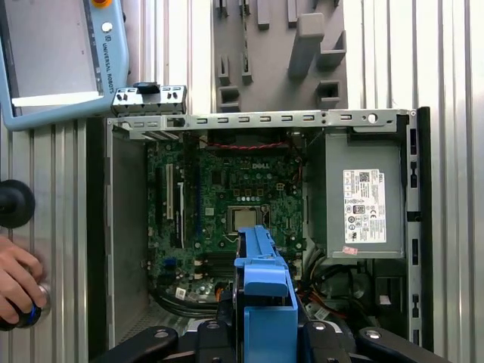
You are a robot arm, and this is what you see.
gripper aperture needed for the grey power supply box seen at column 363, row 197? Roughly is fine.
8 cm or so.
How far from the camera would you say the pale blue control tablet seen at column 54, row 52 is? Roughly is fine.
I'd say 48 cm.
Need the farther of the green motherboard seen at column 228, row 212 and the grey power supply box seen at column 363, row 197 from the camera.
The green motherboard sits farther back.
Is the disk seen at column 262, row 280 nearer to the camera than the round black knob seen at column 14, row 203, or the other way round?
The disk sits closer.
